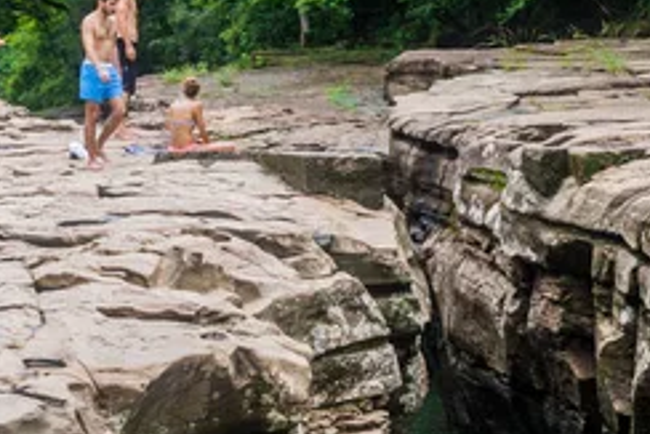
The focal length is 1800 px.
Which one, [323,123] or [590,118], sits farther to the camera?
[323,123]

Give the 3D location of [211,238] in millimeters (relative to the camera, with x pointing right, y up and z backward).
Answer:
(-739, -140, -11813)

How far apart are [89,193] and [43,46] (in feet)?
112

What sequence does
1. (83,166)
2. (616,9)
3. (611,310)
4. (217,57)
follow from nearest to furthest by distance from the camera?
1. (611,310)
2. (83,166)
3. (616,9)
4. (217,57)

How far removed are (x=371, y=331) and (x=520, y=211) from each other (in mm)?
3327

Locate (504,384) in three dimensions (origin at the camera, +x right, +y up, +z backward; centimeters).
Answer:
(161, -150, -1608)

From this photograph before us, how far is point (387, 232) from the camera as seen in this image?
14084mm

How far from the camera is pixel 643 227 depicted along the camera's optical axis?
12341 millimetres

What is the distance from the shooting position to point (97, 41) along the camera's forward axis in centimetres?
1607

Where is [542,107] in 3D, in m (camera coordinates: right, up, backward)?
(2.16, 1.08, -17.95)

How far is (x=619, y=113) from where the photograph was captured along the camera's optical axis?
650 inches

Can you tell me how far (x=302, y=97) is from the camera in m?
26.1

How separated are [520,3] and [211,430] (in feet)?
67.6

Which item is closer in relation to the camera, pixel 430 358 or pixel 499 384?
pixel 499 384

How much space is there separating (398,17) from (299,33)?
209cm

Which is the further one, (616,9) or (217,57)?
(217,57)

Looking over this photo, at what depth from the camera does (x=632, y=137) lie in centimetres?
1466

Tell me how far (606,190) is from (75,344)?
18.9 feet

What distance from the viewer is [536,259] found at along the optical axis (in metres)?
14.7

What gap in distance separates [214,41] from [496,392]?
75.5ft

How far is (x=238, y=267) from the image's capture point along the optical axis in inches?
441

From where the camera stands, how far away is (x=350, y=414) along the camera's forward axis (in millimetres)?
11748

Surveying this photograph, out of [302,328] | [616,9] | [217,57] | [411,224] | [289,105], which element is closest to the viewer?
[302,328]
